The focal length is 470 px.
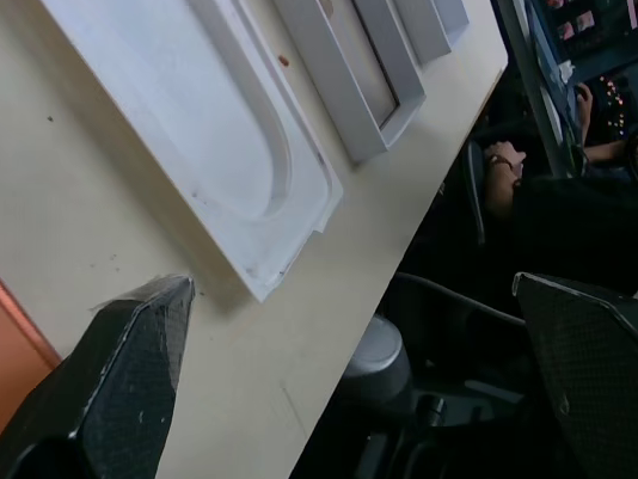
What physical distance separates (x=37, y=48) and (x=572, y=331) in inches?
5.72

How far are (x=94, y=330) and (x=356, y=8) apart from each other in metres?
0.282

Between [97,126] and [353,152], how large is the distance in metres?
0.138

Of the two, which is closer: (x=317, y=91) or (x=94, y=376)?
(x=94, y=376)

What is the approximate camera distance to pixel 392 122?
280 millimetres

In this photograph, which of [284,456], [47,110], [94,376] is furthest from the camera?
[284,456]

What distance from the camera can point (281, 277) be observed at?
0.582 ft

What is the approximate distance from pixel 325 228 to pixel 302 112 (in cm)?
5.3

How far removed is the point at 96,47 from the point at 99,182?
0.041 metres

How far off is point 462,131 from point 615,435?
36.1 cm

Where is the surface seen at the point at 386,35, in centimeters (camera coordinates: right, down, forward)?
(4.2, -12.7, 29.9)

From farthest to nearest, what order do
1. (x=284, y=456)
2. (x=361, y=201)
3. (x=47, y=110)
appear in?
(x=361, y=201), (x=284, y=456), (x=47, y=110)

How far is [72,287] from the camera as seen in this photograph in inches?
4.82

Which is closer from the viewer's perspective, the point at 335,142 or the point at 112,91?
the point at 112,91

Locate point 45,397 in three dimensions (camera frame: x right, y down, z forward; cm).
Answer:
(-3.5, 2.0, 5.8)

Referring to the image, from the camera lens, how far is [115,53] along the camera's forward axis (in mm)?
144

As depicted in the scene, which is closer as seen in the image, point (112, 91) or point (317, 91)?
point (112, 91)

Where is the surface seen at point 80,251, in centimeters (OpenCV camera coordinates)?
(-6.5, 0.3, 12.6)

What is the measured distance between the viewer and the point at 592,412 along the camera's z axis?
7.6 cm

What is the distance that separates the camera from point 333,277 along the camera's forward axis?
0.221 meters

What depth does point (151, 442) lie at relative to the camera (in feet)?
0.241

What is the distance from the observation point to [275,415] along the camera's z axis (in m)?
0.179

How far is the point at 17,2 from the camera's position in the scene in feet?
0.406
